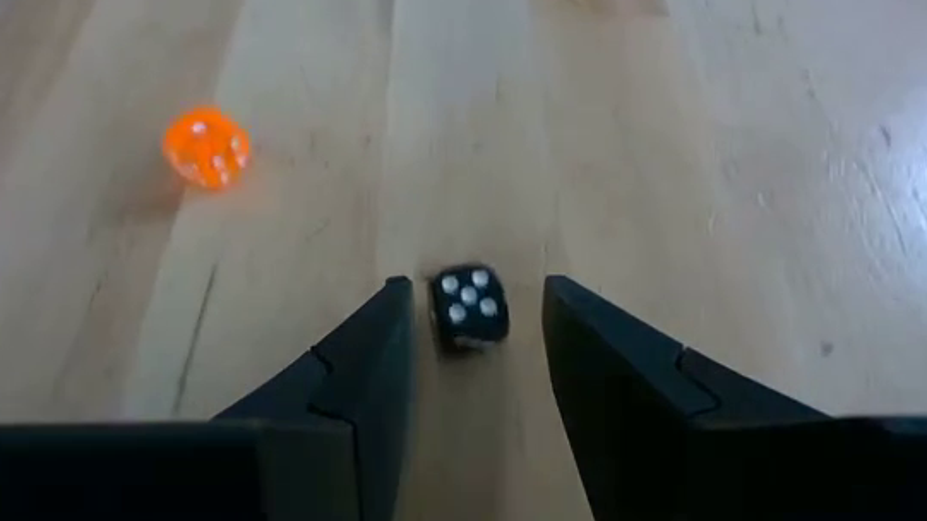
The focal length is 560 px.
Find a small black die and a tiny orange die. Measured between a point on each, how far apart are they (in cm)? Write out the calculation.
Small black die: at (465, 287), depth ≈ 10.7 cm
Tiny orange die: at (206, 141), depth ≈ 12.6 cm
Difference in the image plane ≈ 6.5 cm
Depth difference = 12.6 - 10.7 = 1.9 cm
Total distance = sqrt(difference in the image plane^2 + depth difference^2) = sqrt(6.5^2 + 1.9^2) = 6.8 cm
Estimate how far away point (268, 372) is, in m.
0.110
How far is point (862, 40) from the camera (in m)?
0.174
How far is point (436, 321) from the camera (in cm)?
11.7
